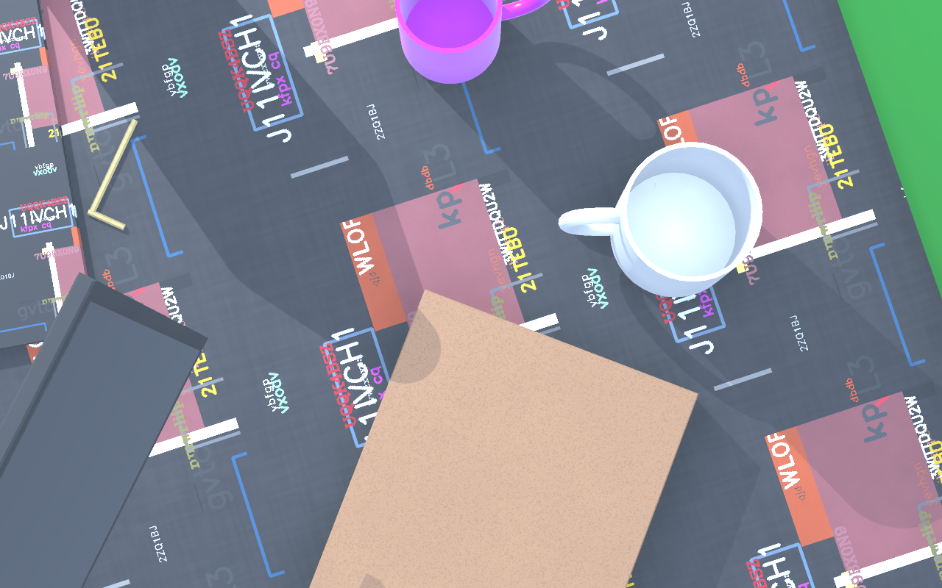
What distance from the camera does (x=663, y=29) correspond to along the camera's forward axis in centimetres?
138.4

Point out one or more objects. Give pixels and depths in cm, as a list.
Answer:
- mug [678,219]: 136.8 cm

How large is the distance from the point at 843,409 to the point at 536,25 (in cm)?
32.8

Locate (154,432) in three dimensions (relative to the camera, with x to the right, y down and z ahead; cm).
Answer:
(-18.4, 8.1, 119.6)

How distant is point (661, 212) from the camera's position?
53.89 inches

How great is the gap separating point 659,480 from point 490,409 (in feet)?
0.384

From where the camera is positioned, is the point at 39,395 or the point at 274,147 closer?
the point at 39,395

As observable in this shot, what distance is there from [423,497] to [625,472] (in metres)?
0.130

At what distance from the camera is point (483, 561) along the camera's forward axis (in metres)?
1.316

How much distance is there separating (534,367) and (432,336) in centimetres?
6.9

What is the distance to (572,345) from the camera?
1.329 meters

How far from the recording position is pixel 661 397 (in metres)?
1.325

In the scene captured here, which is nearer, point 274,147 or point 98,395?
point 98,395

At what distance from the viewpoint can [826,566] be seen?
1352 millimetres

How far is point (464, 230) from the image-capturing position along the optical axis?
1.372 meters

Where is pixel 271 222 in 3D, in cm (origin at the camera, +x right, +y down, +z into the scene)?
(-13.3, -4.8, 137.3)

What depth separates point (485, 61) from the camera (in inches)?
53.23

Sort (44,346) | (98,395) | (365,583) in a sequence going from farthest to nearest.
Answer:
(365,583)
(98,395)
(44,346)
